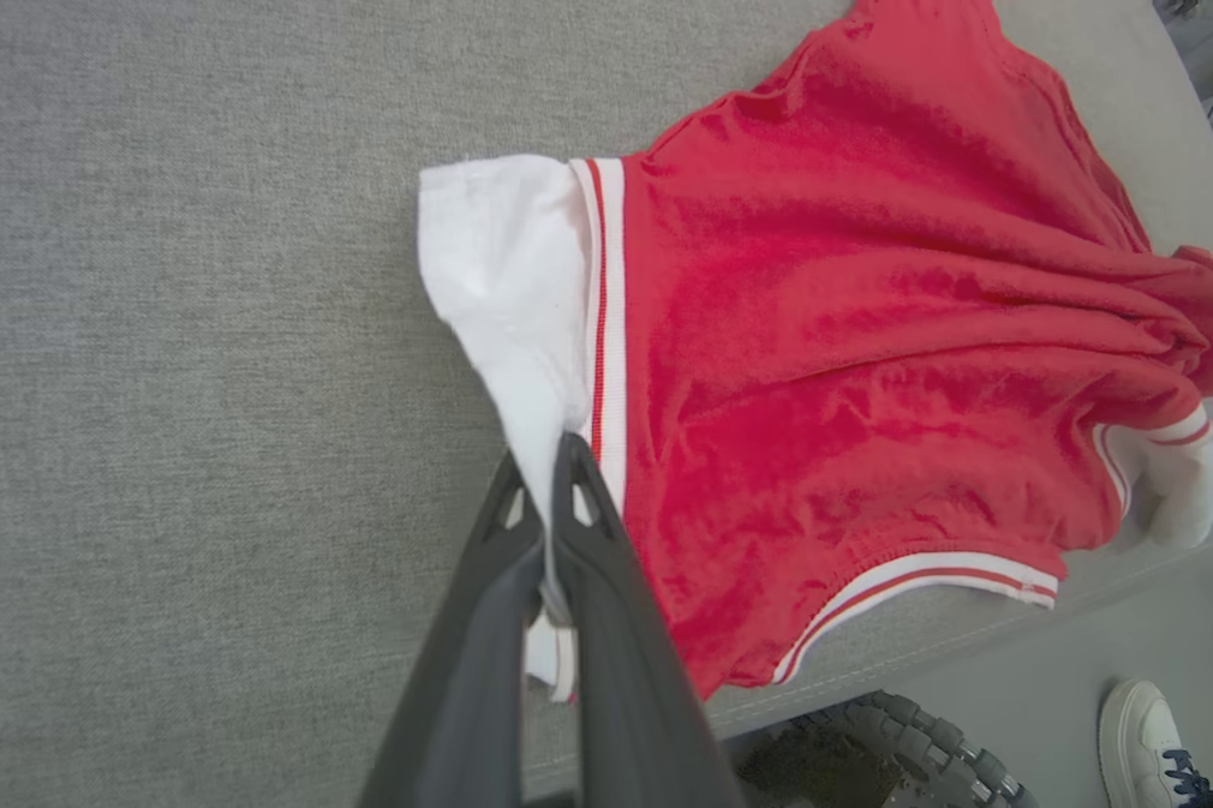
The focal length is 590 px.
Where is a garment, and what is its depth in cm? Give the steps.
Location: (846, 313)
Edge pixels: (774, 72), (977, 588)
Apparent size = √((977 − 774)² + (588 − 72)²) = 554 px
Physical size ≈ 21.6 cm
Depth = focal length × physical size / apparent size = 590 × 21.6 / 554 = 23.0 cm
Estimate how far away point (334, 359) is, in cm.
16.1
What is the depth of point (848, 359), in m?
0.211
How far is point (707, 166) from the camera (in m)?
0.206
